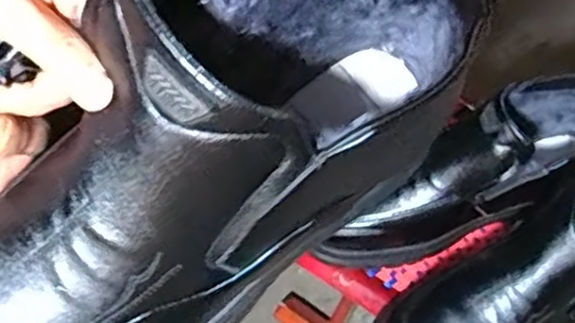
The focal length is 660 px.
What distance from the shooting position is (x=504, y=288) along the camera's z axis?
0.51 m

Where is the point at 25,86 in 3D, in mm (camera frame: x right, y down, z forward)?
(-104, -29, 273)

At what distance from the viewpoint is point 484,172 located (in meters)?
0.54

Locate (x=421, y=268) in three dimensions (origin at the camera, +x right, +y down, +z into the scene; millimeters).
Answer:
(130, 104, 624)

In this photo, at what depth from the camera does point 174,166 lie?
24.8 cm

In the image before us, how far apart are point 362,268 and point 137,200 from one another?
15.32 inches

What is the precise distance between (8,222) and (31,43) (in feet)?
0.27

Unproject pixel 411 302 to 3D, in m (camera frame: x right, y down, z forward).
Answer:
(0.105, 0.120, 0.545)

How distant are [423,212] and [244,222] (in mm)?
337

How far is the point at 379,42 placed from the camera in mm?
353

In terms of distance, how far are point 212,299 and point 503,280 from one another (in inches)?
11.35

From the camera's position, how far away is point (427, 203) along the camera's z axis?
1.863 ft

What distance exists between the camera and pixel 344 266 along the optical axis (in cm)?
60.8

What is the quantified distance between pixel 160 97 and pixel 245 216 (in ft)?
0.20

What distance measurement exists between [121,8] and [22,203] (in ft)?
0.36

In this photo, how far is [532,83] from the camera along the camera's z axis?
55.2cm

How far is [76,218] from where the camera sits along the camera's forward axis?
0.27m

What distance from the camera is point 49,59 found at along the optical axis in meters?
0.25
